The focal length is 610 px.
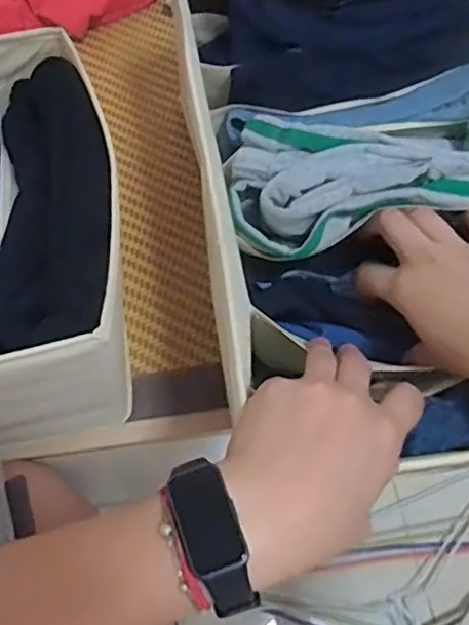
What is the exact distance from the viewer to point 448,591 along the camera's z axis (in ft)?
2.65

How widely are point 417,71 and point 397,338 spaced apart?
0.664 ft

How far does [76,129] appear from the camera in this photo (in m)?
0.39

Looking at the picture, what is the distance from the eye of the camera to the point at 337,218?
1.297ft

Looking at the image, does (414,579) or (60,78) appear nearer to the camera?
(60,78)

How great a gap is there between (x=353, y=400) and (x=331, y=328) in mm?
110

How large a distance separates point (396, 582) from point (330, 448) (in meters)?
0.60

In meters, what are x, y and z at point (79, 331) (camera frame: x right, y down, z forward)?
(-0.084, 0.010, 0.323)

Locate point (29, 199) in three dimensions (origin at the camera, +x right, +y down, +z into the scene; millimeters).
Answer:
(-135, -75, 385)

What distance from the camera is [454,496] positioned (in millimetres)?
865

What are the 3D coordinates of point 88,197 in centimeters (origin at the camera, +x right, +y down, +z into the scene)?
(-9.0, -7.1, 36.4)

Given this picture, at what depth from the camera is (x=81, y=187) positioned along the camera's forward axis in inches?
14.56

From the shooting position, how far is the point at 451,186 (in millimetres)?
413

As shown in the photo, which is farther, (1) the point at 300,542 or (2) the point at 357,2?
(2) the point at 357,2

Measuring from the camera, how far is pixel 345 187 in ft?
1.27

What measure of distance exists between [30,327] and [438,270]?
230mm

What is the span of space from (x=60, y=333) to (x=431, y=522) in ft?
2.21

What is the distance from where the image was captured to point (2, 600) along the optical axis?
26.2 centimetres

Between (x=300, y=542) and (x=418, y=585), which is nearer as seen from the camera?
(x=300, y=542)

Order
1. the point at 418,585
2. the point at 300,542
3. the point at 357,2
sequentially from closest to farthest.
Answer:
1. the point at 300,542
2. the point at 357,2
3. the point at 418,585

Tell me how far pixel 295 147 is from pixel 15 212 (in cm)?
18.8

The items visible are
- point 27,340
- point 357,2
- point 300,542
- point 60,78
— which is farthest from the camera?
point 357,2

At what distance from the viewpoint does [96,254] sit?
1.137ft
